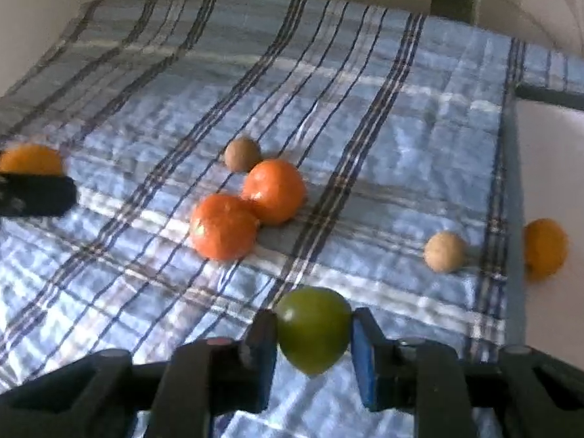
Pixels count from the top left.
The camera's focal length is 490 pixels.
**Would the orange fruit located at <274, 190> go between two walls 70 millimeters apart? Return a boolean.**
True

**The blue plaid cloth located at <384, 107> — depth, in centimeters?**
The blue plaid cloth located at <384, 107> appears at a camera distance of 39.7 centimeters.

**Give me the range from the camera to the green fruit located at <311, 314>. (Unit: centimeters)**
The depth of the green fruit located at <311, 314> is 13.8 centimeters.

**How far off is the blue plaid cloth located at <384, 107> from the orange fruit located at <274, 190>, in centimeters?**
The Euclidean distance from the orange fruit located at <274, 190> to the blue plaid cloth located at <384, 107> measures 15.8 centimeters.

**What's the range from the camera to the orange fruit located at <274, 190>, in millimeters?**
Along the camera's viewing axis, the orange fruit located at <274, 190> is 282 millimeters out.

